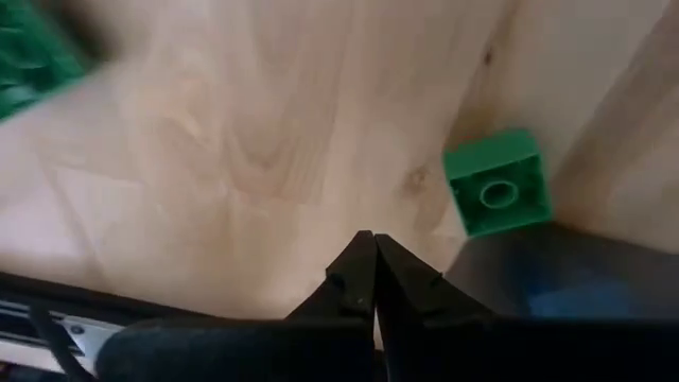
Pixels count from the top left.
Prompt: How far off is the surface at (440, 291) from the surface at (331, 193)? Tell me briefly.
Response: Close to 0.093 meters.

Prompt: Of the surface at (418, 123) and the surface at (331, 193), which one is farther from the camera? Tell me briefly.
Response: The surface at (331, 193) sits farther back.

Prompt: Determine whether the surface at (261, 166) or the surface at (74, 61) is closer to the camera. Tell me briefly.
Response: The surface at (74, 61) is closer to the camera.

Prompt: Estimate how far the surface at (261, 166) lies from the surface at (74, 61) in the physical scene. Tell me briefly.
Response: That's roughly 0.074 meters.

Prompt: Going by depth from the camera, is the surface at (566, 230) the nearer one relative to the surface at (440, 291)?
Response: no

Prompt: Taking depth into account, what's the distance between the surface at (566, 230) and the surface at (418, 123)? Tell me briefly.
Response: 0.086 meters

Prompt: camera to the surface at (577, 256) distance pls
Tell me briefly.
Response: 0.142 meters or so.

